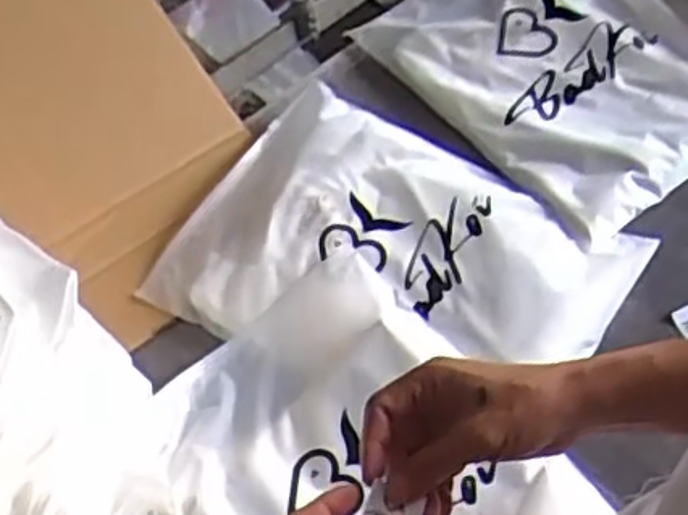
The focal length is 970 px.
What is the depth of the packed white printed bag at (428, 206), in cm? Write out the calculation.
Edge pixels: (223, 179), (590, 354)
Physical size ≈ 34.9 cm
Size in the image = √((590 - 223)² + (354 - 179)²) = 407 px
Distance from the camera = focal length × physical size / size in the image = 970 × 34.9 / 407 = 83.2 cm
